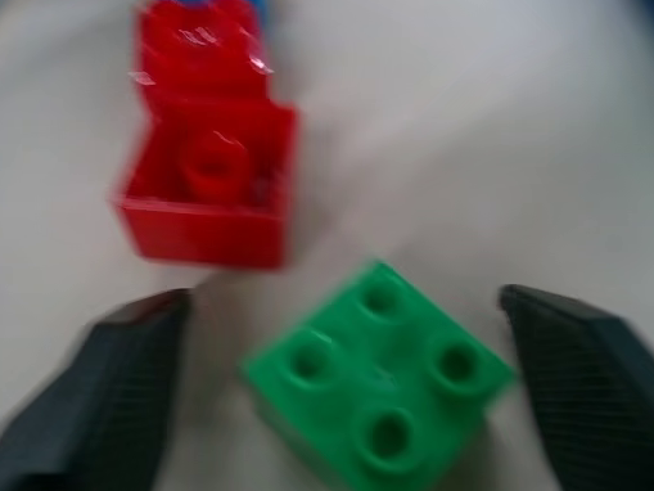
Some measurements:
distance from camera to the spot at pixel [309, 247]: 0.115 meters
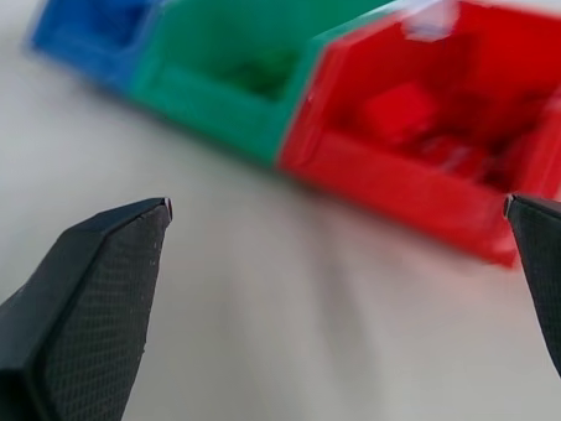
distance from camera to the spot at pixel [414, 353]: 0.187 meters
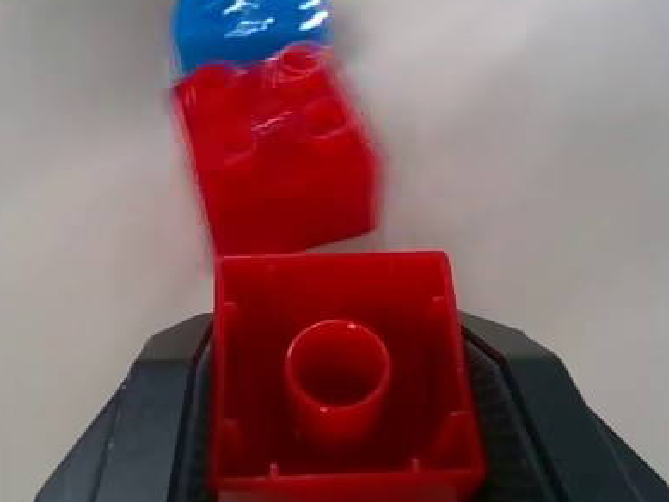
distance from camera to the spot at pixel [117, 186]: 0.131 meters
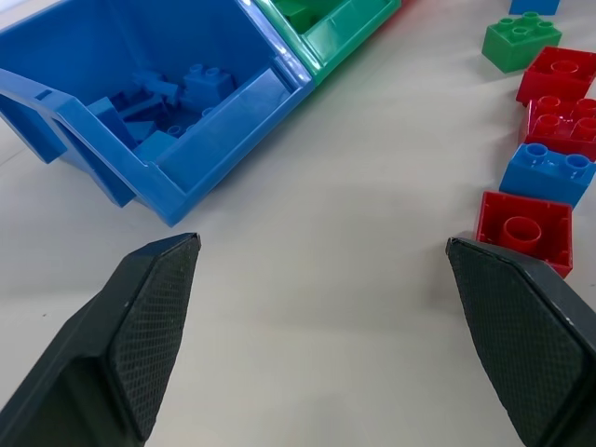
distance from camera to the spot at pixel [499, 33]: 0.240 meters
